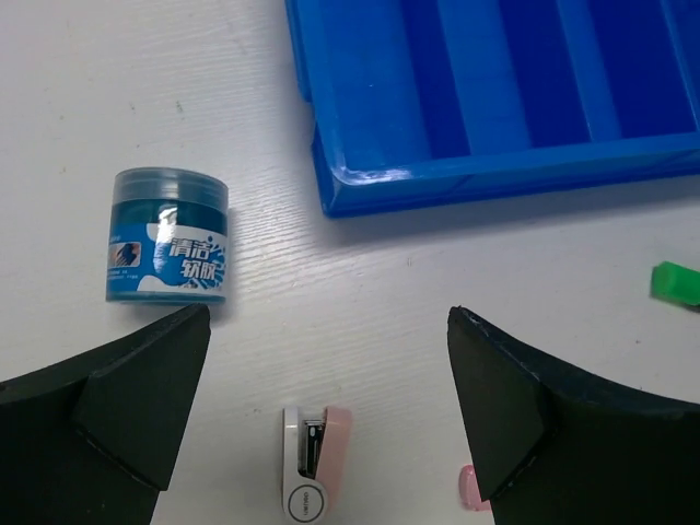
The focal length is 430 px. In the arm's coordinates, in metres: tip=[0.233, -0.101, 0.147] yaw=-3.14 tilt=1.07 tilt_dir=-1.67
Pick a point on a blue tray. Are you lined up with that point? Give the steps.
Blue tray: at (448, 101)
Where the gripper would land, going straight down: (297, 327)
Offset right in the image ≈ 0.097 m
Offset up in the image ≈ 0.153 m
Image right, in the arm's axes = (cos(yaw), sin(yaw)) = (cos(-3.14), sin(-3.14)) = (-1.000, -0.002)
Image up, in the arm's axes = (-sin(yaw), cos(yaw)) = (0.002, -1.000)
Move = offset right × image right + offset up × image up = 0.097 × (-1.000, -0.002) + 0.153 × (0.002, -1.000) = (-0.097, -0.153) m
Goal = tip + move = (0.233, -0.101) + (-0.097, -0.153) = (0.136, -0.254) m
Distance to move = √((-0.097)² + (-0.153)²) = 0.181 m
Lined up (within 0.02 m)? 0.181 ≥ 0.02, so no
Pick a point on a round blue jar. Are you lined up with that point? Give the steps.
Round blue jar: at (168, 230)
Where the gripper would land, going straight down: (297, 327)
Offset right in the image ≈ -0.072 m
Offset up in the image ≈ 0.047 m
Image right, in the arm's axes = (cos(yaw), sin(yaw)) = (cos(-3.14), sin(-3.14)) = (-1.000, -0.002)
Image up, in the arm's axes = (-sin(yaw), cos(yaw)) = (0.002, -1.000)
Move = offset right × image right + offset up × image up = -0.072 × (-1.000, -0.002) + 0.047 × (0.002, -1.000) = (0.072, -0.047) m
Goal = tip + move = (0.233, -0.101) + (0.072, -0.047) = (0.305, -0.148) m
Distance to move = √(0.072² + (-0.047)²) = 0.086 m
Lined up (within 0.02 m)? 0.086 ≥ 0.02, so no
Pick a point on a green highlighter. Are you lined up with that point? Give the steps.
Green highlighter: at (674, 281)
Where the gripper would land, going straight down: (297, 327)
Offset right in the image ≈ 0.277 m
Offset up in the image ≈ 0.035 m
Image right, in the arm's axes = (cos(yaw), sin(yaw)) = (cos(-3.14), sin(-3.14)) = (-1.000, -0.002)
Image up, in the arm's axes = (-sin(yaw), cos(yaw)) = (0.002, -1.000)
Move = offset right × image right + offset up × image up = 0.277 × (-1.000, -0.002) + 0.035 × (0.002, -1.000) = (-0.277, -0.036) m
Goal = tip + move = (0.233, -0.101) + (-0.277, -0.036) = (-0.044, -0.137) m
Distance to move = √((-0.277)² + (-0.036)²) = 0.279 m
Lined up (within 0.02 m)? 0.279 ≥ 0.02, so no
